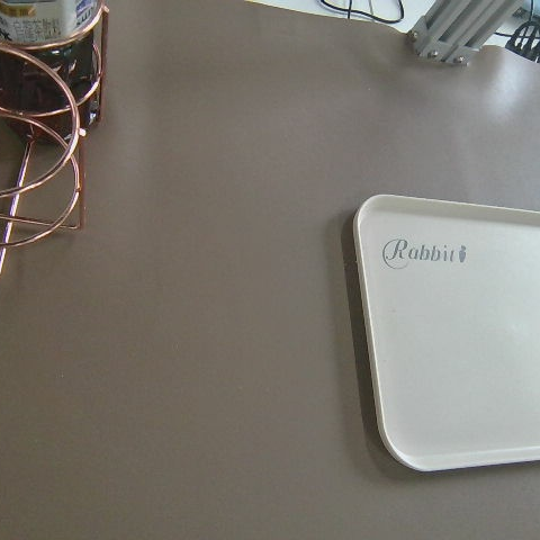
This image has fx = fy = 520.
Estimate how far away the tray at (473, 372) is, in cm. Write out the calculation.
Physical size ≈ 22.7 cm
Edges: (489, 206), (489, 465)
Apparent size = 465 - 206 = 259 px
Depth = focal length · physical size / apparent size = 520 · 22.7 / 259 = 45.6 cm
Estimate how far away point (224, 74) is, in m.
0.444
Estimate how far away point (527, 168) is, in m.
0.534
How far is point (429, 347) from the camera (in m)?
0.420
